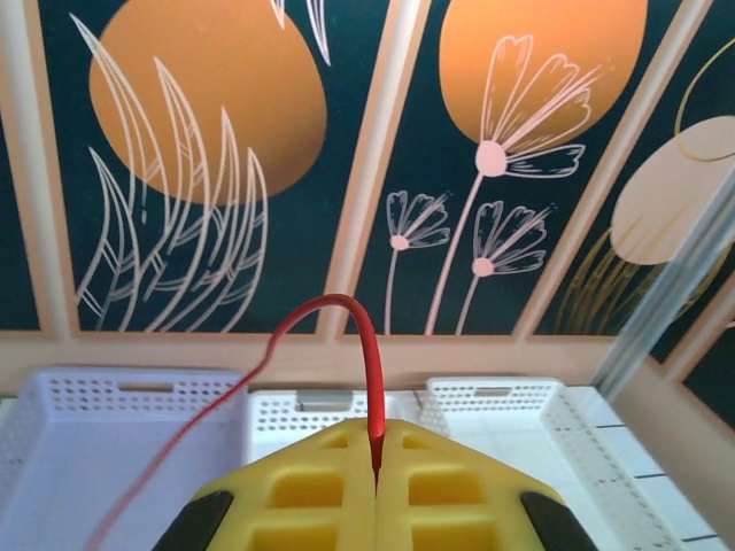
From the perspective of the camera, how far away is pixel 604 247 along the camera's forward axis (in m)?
0.727

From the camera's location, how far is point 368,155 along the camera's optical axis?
538 mm

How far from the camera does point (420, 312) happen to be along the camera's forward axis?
2.312ft

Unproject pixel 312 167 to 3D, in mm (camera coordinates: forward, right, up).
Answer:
(529, -61, 129)

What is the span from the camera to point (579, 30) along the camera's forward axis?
1.689 ft

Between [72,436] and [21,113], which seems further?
[72,436]

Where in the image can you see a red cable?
(370, 356)

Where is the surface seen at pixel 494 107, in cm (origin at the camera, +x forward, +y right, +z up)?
(54.3, 15.5, 20.5)

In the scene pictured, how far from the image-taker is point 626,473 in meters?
0.634

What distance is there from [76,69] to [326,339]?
17.52 inches

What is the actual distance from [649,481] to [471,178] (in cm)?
57.9

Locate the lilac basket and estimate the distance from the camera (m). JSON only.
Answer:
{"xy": [69, 395], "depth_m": 0.568}

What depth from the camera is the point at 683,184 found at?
692mm

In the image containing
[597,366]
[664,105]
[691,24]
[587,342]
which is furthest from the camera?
[597,366]

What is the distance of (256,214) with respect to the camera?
54.4cm

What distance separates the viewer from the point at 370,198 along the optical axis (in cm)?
57.0

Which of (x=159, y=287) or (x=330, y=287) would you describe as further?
(x=330, y=287)

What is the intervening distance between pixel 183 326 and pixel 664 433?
2.778 ft

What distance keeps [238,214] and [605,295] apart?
640mm
